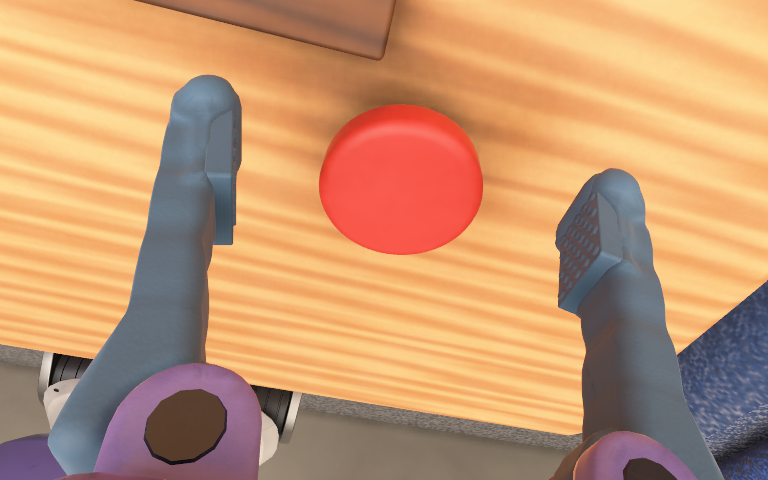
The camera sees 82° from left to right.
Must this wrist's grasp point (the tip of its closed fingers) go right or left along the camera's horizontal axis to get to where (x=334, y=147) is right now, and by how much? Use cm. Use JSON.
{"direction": "left", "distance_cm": 2.4}

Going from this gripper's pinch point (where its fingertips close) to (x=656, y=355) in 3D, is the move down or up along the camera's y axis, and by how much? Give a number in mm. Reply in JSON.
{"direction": "down", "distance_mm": 45}

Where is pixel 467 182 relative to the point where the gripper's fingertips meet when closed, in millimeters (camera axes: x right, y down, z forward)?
(18, 4, 8)

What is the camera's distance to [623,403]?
7.8cm

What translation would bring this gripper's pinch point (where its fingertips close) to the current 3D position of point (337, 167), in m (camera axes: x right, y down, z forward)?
(-0.024, 0.000, 0.007)

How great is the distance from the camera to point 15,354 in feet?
5.501

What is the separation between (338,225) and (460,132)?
5.3 cm

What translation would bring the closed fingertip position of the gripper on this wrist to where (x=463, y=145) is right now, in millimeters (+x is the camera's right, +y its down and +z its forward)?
(16, -6, 2)

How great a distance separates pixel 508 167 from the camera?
0.179m

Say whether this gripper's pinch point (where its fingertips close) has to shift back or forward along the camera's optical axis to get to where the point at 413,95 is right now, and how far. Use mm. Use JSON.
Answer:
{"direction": "forward", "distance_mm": 27}

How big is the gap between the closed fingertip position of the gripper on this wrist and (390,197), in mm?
18

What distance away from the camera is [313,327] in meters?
0.259

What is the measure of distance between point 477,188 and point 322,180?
2.01 inches

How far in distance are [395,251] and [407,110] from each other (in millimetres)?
53

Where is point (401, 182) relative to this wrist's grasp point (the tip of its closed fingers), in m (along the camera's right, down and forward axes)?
(-0.003, 0.004, 0.010)

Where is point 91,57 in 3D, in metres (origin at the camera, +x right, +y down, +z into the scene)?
(-0.105, -0.065, 0.158)

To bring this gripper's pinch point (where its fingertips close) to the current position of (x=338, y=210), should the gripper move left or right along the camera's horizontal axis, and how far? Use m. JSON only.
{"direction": "left", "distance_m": 0.025}

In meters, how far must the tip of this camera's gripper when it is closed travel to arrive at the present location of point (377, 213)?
0.026

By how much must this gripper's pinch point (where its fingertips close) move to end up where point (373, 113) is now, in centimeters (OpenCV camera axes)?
(-1.2, -1.7, 0.4)

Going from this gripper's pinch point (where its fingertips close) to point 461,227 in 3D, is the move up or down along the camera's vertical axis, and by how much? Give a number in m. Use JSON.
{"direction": "down", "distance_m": 0.019}
